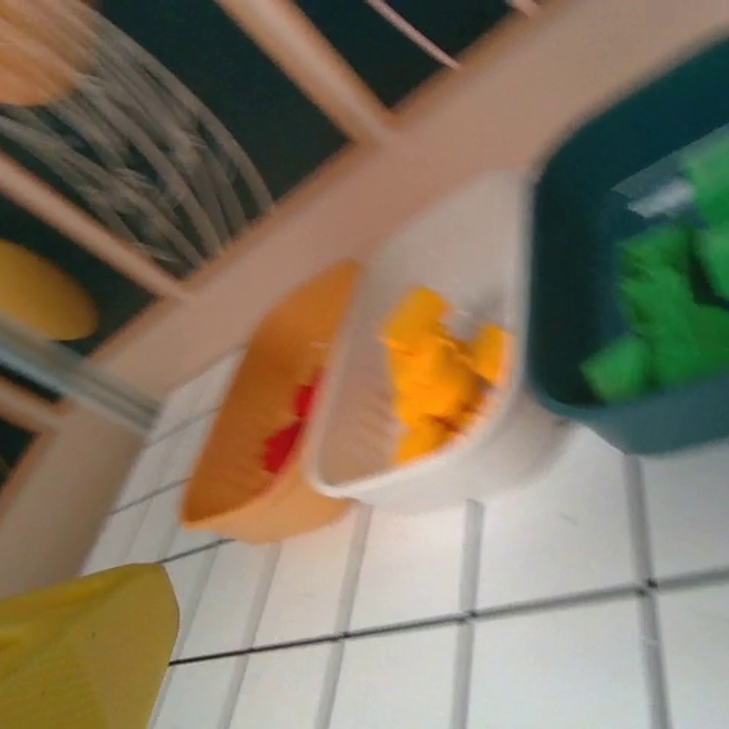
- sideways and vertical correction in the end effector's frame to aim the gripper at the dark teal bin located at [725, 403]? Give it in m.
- 0.11 metres right, then 0.04 metres down
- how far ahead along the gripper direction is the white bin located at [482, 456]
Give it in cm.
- 19 centimetres
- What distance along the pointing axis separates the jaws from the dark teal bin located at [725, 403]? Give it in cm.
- 14 centimetres
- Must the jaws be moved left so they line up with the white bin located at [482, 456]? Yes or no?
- No
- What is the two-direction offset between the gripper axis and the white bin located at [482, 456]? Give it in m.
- 0.01 metres right, then 0.10 metres down
